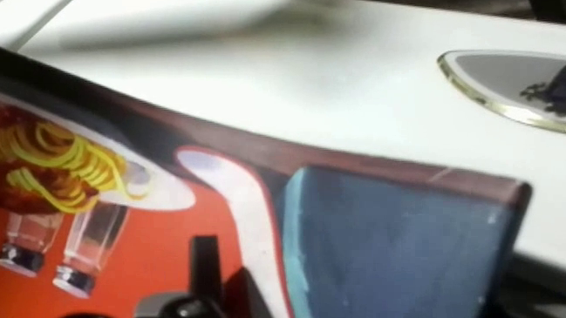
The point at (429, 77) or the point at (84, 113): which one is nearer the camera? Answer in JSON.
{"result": "point at (84, 113)"}
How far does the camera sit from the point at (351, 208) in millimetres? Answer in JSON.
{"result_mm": 150}
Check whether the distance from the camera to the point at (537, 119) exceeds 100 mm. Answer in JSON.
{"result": true}
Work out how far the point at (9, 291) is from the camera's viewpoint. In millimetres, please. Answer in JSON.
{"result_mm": 179}
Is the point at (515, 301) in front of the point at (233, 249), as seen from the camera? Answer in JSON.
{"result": true}
